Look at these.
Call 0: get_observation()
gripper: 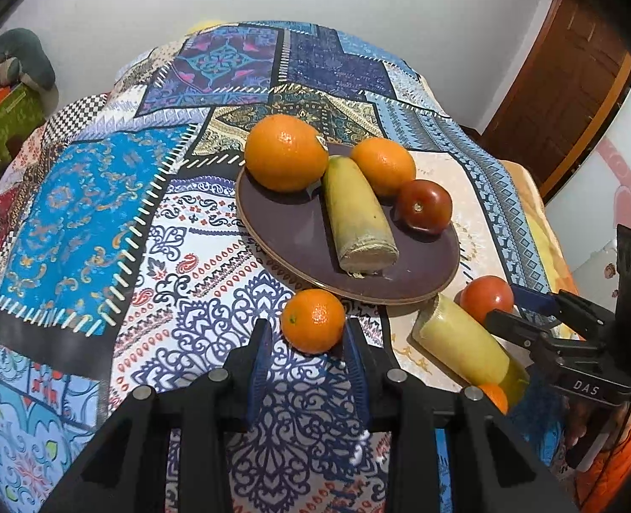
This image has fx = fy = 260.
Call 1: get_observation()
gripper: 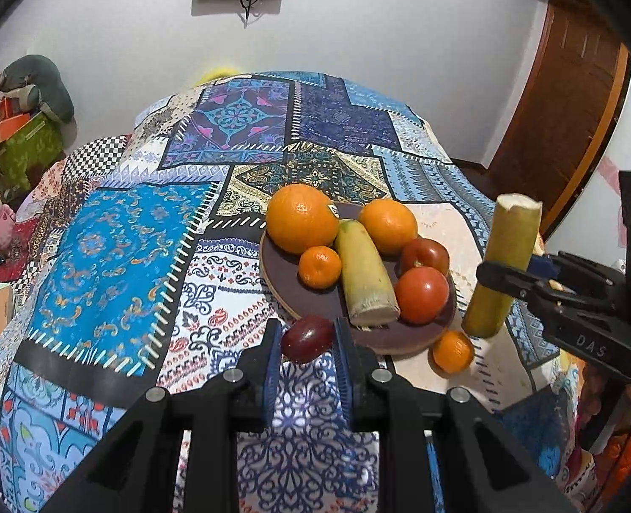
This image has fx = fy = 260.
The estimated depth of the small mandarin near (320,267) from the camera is 20.3 centimeters.
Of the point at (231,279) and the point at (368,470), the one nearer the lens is the point at (368,470).
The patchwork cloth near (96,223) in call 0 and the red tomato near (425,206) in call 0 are 26.8 centimeters apart.
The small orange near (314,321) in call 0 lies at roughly 12.4 centimeters from the camera.
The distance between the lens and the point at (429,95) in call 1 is 133.2 centimeters.
